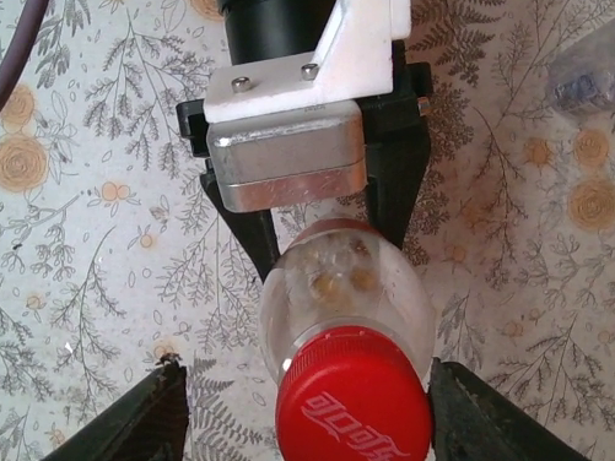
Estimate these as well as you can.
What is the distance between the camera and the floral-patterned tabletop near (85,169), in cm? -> 32.4 centimeters
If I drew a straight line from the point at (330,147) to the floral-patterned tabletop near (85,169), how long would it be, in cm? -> 25.6 centimeters
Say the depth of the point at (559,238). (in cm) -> 34.6 centimeters
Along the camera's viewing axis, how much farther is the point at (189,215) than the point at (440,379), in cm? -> 24.4 centimeters
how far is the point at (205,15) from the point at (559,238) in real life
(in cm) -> 29.5 centimeters
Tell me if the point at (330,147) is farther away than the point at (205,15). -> Nope
